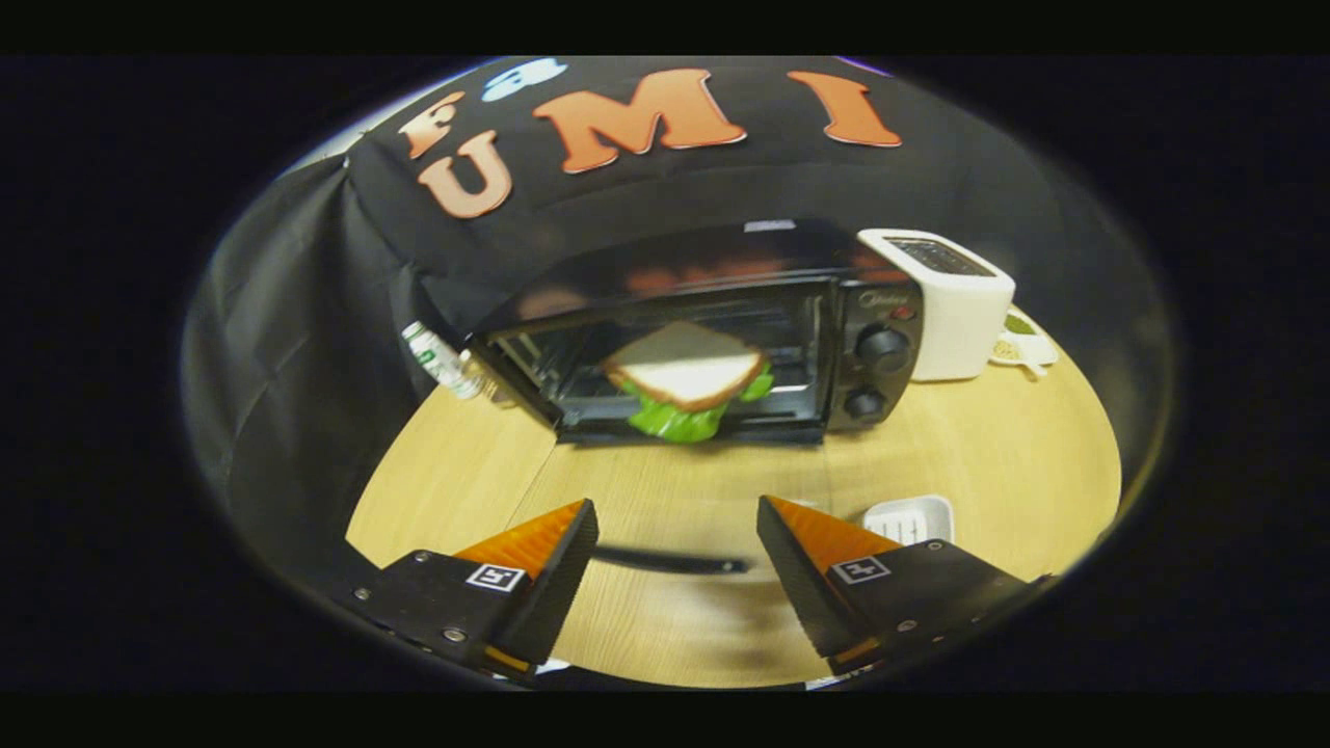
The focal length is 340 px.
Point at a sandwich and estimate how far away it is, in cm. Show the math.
Position in the image: (681, 377)
Opposite edges: (641, 405), (753, 348)
Size in the image = sqrt((753 - 641)^2 + (405 - 348)^2) = 126 px
Real size ≈ 11.1 cm
Distance from the camera = focal length * real size / size in the image = 340 * 11.1 / 126 = 30.0 cm
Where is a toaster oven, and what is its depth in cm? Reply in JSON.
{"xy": [782, 284], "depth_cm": 18.5}
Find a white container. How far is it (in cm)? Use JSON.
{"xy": [953, 328], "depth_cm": 22.5}
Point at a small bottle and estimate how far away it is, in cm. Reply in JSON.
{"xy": [431, 351], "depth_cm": 48.1}
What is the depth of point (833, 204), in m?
0.497
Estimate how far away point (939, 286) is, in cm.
20.4
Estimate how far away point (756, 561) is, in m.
0.228
